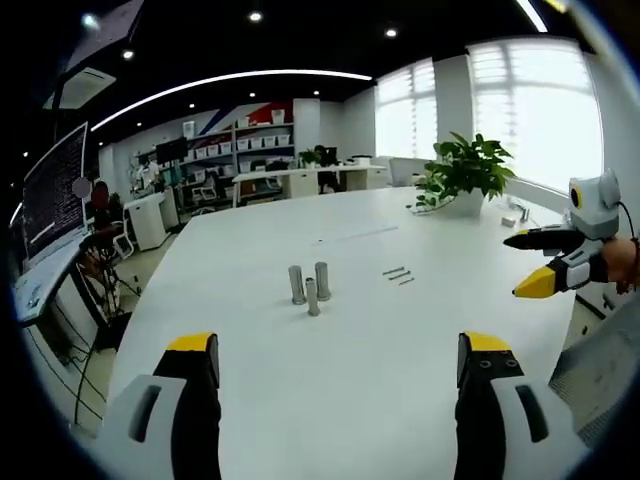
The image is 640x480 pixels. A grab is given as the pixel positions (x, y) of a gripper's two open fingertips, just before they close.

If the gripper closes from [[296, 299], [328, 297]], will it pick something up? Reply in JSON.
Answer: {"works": true}

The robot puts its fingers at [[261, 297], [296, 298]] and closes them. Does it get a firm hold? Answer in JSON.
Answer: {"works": false, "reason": "misses"}

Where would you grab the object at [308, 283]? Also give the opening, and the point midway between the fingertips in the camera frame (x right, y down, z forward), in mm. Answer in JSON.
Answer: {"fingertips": [[294, 298], [330, 297]], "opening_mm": 53, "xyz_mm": [-30, 80, 298]}

